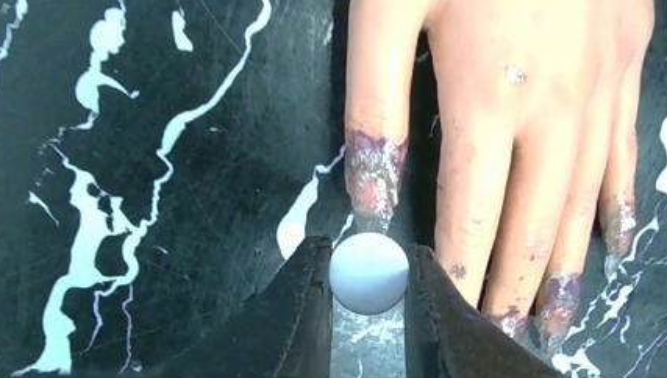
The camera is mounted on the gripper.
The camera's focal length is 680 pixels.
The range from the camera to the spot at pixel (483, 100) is 167 mm.
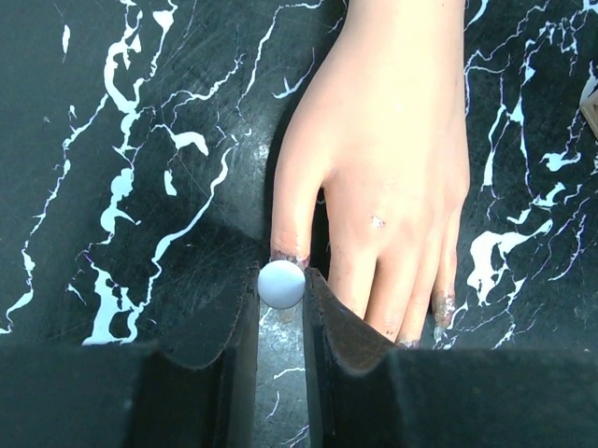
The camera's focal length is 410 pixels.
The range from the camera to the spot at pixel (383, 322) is 180 mm.
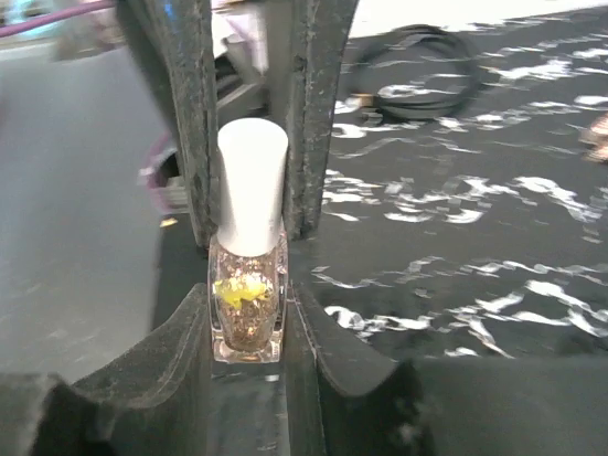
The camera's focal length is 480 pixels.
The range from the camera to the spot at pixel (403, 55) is 578 mm.
